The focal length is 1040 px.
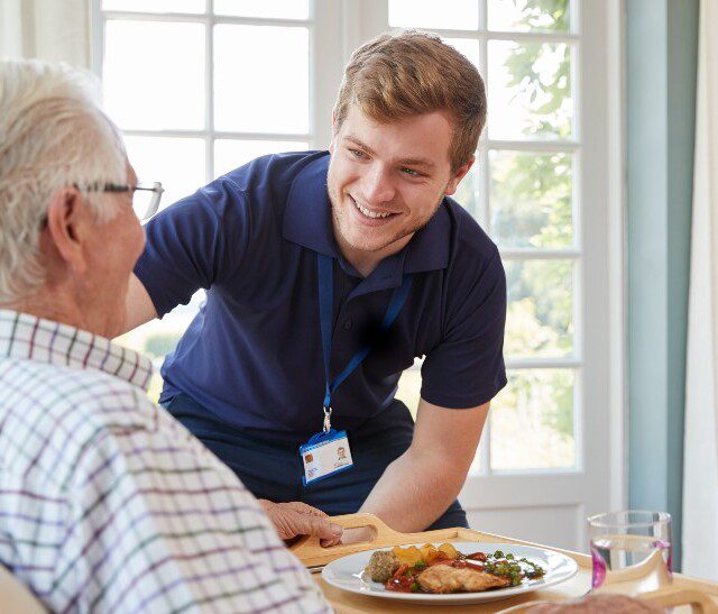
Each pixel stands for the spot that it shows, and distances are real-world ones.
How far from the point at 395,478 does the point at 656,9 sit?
204cm

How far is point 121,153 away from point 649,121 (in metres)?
2.69

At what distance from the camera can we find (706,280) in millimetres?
3273

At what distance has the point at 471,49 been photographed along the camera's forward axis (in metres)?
3.50

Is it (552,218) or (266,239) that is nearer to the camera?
(266,239)

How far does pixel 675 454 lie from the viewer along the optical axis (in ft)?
11.1

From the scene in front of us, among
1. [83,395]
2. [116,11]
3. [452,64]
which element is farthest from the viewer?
[116,11]

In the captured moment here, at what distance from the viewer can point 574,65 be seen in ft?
11.8

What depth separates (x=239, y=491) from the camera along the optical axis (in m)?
0.95

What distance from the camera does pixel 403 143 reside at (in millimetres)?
1905

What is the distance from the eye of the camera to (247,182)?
2100mm

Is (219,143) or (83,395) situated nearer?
(83,395)

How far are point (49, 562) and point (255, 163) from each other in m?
1.43

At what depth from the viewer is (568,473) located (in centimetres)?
355

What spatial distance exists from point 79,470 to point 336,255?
4.21 ft

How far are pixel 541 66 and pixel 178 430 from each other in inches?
114

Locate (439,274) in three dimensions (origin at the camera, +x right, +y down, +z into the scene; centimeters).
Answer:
(16, -7, 212)

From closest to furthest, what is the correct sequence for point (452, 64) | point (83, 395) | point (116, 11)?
point (83, 395) < point (452, 64) < point (116, 11)

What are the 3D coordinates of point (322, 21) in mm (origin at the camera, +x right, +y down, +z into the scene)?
(-117, -912, 3328)

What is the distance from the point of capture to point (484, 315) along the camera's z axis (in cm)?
216

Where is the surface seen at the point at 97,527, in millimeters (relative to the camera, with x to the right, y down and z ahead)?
(-208, 175, 828)

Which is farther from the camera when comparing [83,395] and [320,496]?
[320,496]

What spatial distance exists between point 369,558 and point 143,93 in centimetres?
212
